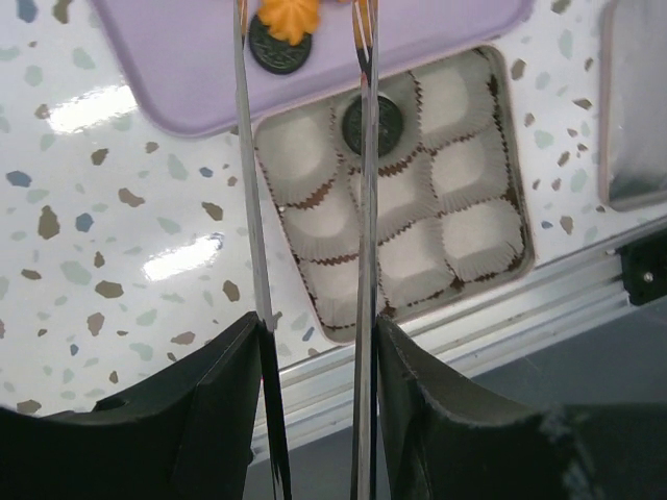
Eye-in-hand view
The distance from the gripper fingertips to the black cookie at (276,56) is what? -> 214 mm.
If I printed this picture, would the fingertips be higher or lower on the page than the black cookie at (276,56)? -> Lower.
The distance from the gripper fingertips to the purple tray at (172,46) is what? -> 243 mm.
